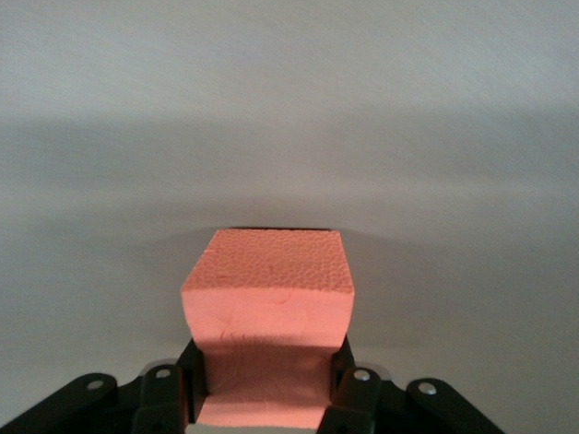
(1) what depth is the point at (466, 285) at
A: 186 mm B: 121 mm
Solution: A
(2) please estimate depth for the orange block @ (269, 274)
A: 72 mm B: 134 mm
Solution: B
(3) The point at (324, 316): more than 80 mm from the lens or not?
A: Yes B: No
Solution: A
(4) How far away does the point at (317, 185) sit from the point where this was shot?
A: 676 mm B: 345 mm C: 1324 mm D: 176 mm
Solution: D
(5) When you look at this photo, can you tell me which of the two, the point at (243, 344) or the point at (317, 165), is positioned farther away from the camera that took it?
A: the point at (317, 165) B: the point at (243, 344)
Solution: A
(6) How far is the point at (320, 143) from where the picture was taken?
A: 39 mm B: 82 mm C: 170 mm D: 19 mm
Solution: C
(7) how far away is the point at (285, 382) from the camera in this shot
A: 651 mm B: 298 mm C: 136 mm D: 1421 mm
Solution: C
